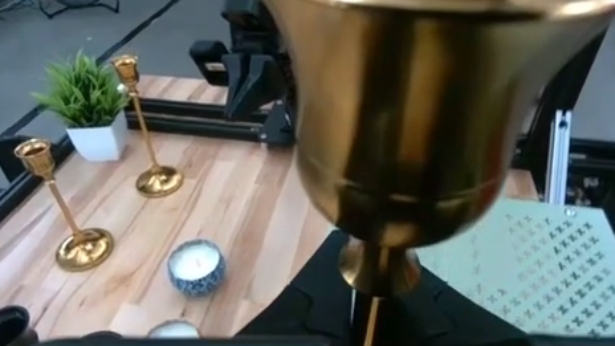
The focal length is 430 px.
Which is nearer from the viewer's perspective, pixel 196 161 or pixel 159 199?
pixel 159 199

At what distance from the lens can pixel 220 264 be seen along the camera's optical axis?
1.691 feet

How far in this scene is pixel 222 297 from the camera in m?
0.51

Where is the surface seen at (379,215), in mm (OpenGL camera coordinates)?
(11, -6, -62)

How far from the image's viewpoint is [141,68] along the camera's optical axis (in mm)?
3055

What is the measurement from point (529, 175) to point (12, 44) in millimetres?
4009

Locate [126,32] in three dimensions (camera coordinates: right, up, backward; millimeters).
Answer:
(-1493, 1160, -3575)

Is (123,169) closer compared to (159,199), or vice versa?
(159,199)

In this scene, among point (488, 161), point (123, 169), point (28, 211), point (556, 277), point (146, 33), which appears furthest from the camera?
point (146, 33)

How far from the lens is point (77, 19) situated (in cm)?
384.7

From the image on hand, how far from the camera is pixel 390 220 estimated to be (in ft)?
0.20

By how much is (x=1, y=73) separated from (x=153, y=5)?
1536 mm

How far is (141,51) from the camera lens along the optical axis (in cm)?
326.9

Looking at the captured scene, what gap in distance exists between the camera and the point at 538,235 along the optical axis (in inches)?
14.79

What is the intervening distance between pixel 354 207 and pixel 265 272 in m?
0.49

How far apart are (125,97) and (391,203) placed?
690 millimetres

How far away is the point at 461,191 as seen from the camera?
0.199 ft

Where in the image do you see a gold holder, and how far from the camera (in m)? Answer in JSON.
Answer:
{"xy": [422, 82], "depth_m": 0.050}

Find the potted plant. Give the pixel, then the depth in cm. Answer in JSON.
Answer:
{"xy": [89, 104], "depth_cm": 63.9}
